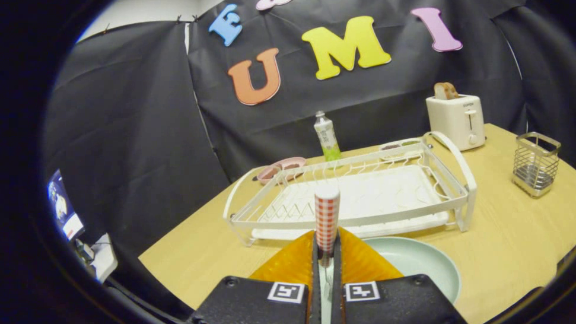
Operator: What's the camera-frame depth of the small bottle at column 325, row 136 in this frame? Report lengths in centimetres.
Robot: Approximately 59.0 cm
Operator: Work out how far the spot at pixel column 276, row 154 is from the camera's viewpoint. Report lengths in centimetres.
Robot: Approximately 97.0 cm
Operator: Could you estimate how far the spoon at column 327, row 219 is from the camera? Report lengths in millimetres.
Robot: Approximately 98 mm
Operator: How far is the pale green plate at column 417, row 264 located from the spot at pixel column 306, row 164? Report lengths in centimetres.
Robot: Approximately 65.1 cm
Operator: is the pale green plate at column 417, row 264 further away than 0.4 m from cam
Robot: No
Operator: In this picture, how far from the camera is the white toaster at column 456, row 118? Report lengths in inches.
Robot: Approximately 13.5 in
